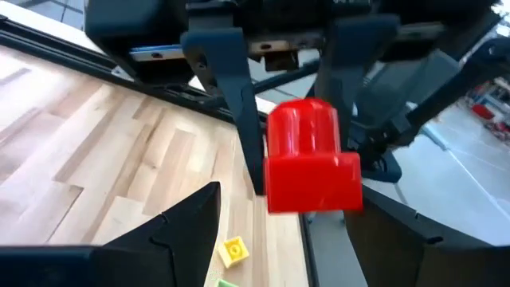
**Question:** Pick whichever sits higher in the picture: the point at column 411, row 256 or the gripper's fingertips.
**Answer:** The gripper's fingertips are higher in the picture.

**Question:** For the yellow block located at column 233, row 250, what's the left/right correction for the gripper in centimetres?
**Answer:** 4.6 centimeters to the left to line up with the yellow block located at column 233, row 250.

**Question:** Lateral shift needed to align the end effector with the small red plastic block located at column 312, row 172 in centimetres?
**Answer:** 0.8 centimeters to the right to line up with the small red plastic block located at column 312, row 172.

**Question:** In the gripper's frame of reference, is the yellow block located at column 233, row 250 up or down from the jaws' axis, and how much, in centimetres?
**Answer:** The up/down offset of the yellow block located at column 233, row 250 from the tool axis, in the end effector's frame, is 21.6 centimeters down.

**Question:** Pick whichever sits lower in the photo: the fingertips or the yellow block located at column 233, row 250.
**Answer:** In the photo, the yellow block located at column 233, row 250 appears lower than the fingertips.

